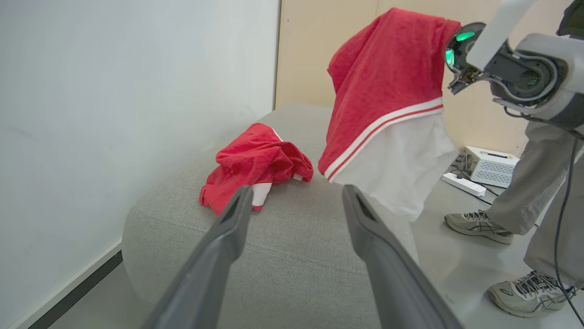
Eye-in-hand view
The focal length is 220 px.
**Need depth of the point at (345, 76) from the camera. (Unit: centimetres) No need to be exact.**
~30 cm

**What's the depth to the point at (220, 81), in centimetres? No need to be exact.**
~94 cm

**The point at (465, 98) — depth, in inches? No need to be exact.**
~52 in

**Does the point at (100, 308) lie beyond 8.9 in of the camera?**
yes

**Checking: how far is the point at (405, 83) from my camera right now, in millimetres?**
~239 mm

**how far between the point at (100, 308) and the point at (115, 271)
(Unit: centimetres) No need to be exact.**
~11 cm

